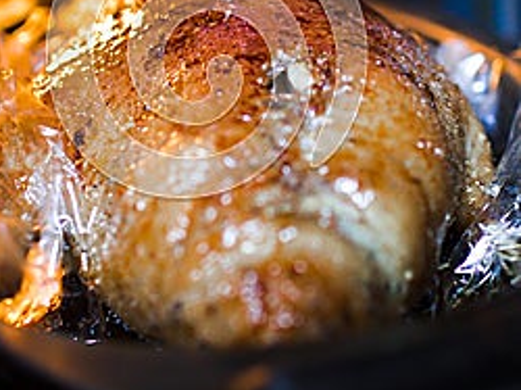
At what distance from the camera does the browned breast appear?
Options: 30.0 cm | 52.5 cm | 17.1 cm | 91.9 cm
52.5 cm
